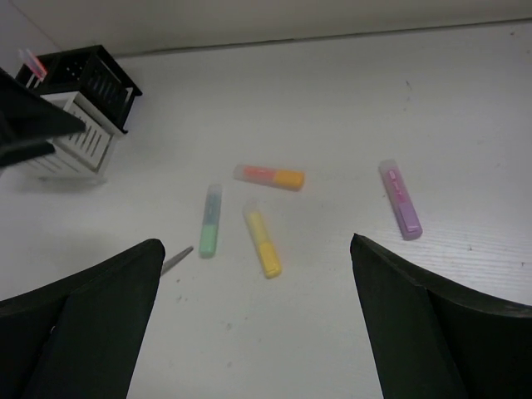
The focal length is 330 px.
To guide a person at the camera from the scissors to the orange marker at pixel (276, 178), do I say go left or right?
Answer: right
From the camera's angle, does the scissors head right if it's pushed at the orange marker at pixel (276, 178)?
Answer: yes
